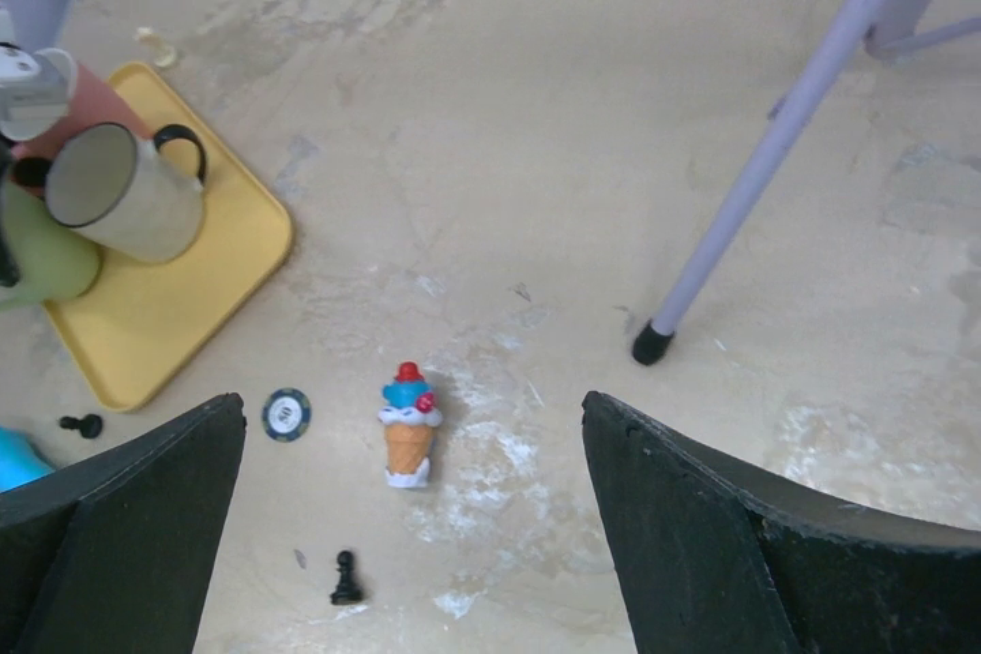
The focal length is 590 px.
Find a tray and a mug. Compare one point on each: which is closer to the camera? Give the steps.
Tray: at (132, 327), depth ~ 50.2 cm
Mug: at (124, 198), depth ~ 42.8 cm
Depths: 42.8 < 50.2
Closer: mug
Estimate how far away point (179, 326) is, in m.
0.486
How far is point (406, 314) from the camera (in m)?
0.425
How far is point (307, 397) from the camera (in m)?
0.433
